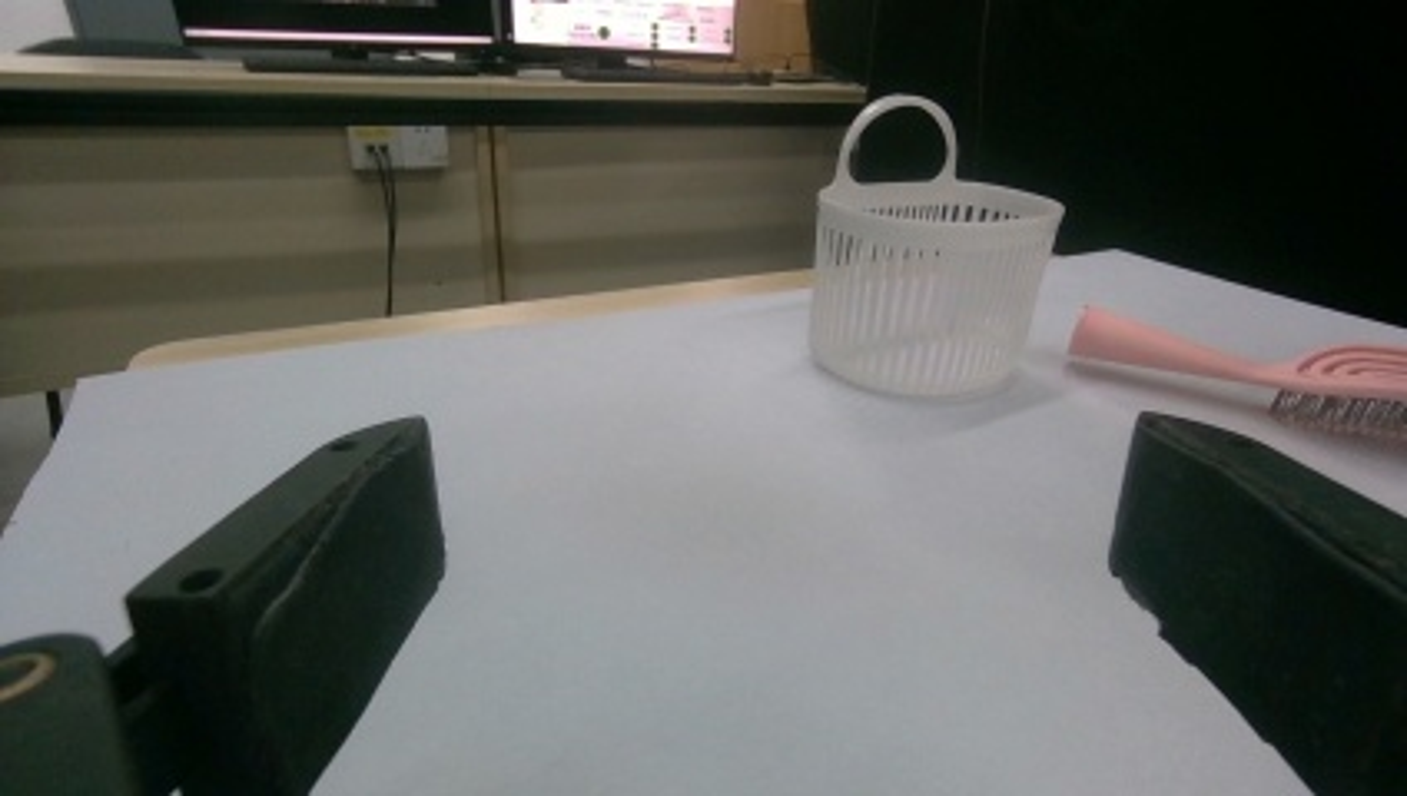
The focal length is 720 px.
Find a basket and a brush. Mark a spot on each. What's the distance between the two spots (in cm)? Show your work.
Basket: at (927, 276), depth: about 34.3 cm
Brush: at (1345, 376), depth: about 35.4 cm
Offset in the image plane: about 21.6 cm
Depth offset = 35.4 - 34.3 = 1.1 cm
Distance = sqrt(offset in the image plane^2 + depth offset^2) = sqrt(21.6^2 + 1.1^2) = 21.6 cm
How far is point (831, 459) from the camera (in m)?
0.319
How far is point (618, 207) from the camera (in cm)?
157.3
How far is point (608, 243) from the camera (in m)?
1.600
